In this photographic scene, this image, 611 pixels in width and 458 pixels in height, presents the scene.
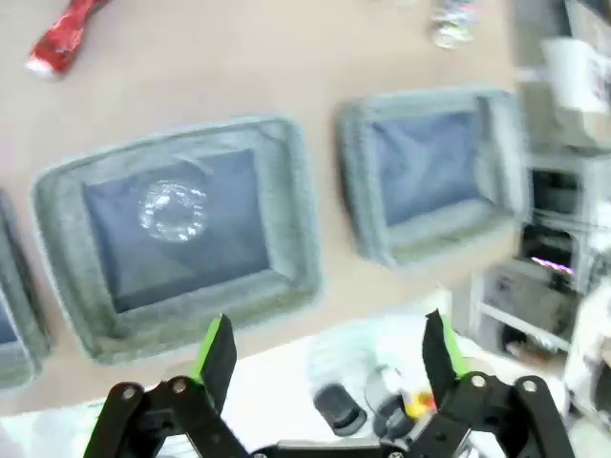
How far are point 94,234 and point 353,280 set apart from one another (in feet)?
1.163

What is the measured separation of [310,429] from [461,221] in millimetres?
574

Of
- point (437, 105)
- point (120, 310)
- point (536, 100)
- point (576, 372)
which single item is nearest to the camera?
point (120, 310)

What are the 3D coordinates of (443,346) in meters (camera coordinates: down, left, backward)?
(0.044, -0.052, -0.123)

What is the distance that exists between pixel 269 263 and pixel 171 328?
0.149 meters

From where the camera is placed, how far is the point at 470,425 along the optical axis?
0.083 m

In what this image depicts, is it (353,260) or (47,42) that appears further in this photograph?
(353,260)

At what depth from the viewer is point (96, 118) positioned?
32.6cm

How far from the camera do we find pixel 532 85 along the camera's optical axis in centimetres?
181.6

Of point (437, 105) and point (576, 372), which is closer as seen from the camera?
point (437, 105)

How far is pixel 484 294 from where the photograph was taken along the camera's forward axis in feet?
6.412

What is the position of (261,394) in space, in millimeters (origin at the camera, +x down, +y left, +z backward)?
(324, 97, -647)

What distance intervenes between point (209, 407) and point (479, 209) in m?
0.568

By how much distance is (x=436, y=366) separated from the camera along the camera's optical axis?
0.409 feet

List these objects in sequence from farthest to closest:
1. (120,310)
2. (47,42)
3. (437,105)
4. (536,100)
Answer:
1. (536,100)
2. (437,105)
3. (120,310)
4. (47,42)

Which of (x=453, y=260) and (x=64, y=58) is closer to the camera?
(x=64, y=58)

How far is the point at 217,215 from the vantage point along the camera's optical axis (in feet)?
1.314

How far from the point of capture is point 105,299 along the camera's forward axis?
36.2 cm

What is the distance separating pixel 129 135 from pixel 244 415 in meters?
0.574

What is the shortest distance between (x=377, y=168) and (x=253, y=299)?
0.242m

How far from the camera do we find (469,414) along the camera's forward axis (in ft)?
0.285

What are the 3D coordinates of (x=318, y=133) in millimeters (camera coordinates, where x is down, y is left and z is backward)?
(-130, -12, -430)

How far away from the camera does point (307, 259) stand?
404 mm
